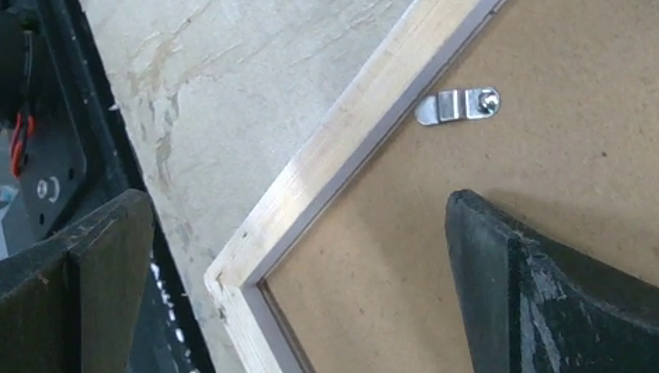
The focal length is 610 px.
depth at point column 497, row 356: 117 mm
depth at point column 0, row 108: 322 mm
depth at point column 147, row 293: 267 mm
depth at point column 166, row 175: 263 mm
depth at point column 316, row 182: 177 mm
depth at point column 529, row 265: 99 mm
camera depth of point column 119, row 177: 283 mm
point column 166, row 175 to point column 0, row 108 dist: 129 mm
